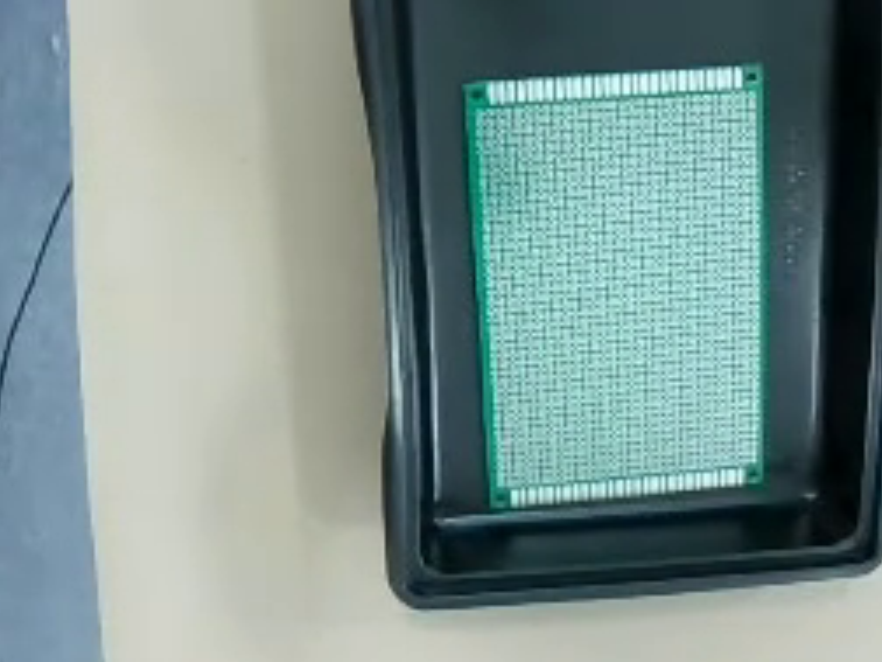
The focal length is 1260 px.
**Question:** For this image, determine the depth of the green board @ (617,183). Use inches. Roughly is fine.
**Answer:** About 13 inches.

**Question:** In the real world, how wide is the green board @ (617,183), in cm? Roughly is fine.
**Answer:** About 8 centimetres.

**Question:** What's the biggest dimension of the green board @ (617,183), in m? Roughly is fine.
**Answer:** About 0.12 metres.

